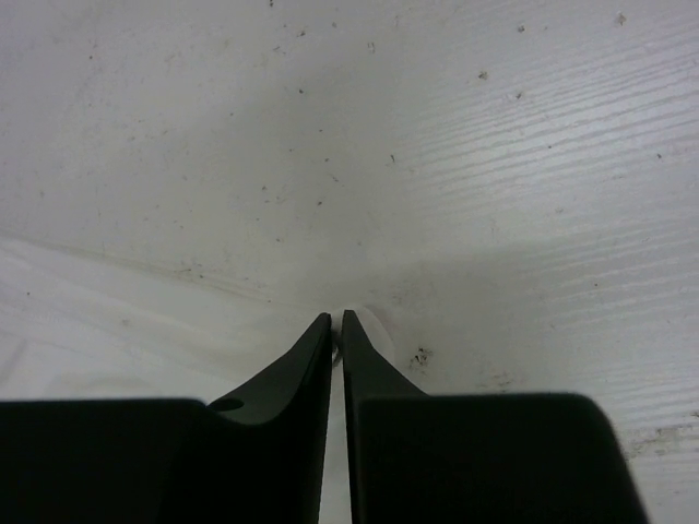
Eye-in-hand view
**Question:** What distance separates pixel 121,281 from the camera? A rough figure will do.
**Answer:** approximately 0.22 m

**Question:** What's the depth to pixel 340,266? A rough figure will do.
**Answer:** approximately 0.18 m

**Question:** dist pixel 135,393 to pixel 106,233? A rough figure will do.
**Answer:** approximately 0.08 m

